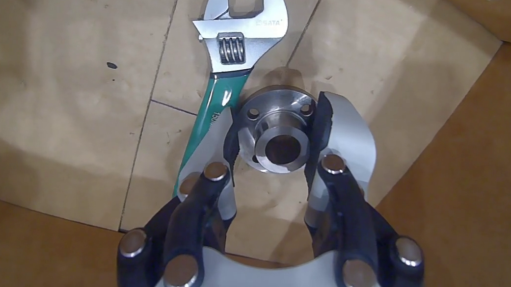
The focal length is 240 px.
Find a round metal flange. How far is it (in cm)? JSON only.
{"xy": [274, 127], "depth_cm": 10.9}
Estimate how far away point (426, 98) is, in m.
0.143
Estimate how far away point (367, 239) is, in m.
0.066
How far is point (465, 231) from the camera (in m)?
0.120
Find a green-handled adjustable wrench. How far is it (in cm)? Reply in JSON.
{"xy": [235, 42], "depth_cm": 11.2}
